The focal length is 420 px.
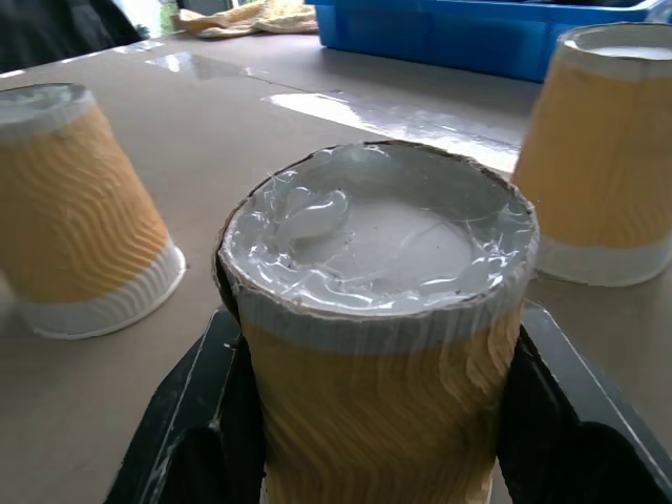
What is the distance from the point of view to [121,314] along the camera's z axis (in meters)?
0.168

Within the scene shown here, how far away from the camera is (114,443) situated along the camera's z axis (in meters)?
0.133

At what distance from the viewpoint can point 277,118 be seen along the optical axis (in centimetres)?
33.4

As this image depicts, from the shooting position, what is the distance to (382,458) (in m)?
0.064

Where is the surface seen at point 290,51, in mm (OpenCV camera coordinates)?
(-49, -250, 503)

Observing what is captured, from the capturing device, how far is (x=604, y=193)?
0.147 m

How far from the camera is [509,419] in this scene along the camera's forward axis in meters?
0.070

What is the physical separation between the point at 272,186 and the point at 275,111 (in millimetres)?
293

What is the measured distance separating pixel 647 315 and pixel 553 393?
125mm

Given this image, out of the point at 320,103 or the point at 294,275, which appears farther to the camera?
the point at 320,103

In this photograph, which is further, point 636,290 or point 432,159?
point 636,290

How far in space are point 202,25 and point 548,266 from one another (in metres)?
0.657

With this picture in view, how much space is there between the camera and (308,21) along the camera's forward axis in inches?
23.12

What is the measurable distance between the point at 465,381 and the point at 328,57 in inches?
18.73

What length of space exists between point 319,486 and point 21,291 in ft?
0.502

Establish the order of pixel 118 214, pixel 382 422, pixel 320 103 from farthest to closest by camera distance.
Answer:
pixel 320 103 → pixel 118 214 → pixel 382 422

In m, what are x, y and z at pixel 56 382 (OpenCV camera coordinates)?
(-0.104, 0.048, 0.155)

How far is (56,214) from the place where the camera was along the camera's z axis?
0.462 ft

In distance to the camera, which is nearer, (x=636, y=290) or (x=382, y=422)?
(x=382, y=422)

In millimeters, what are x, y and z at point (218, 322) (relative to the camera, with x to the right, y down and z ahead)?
(-20, 13, 76)

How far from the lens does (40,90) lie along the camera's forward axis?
0.151m

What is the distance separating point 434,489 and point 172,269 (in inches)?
5.98

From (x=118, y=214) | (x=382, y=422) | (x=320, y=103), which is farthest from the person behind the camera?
(x=320, y=103)
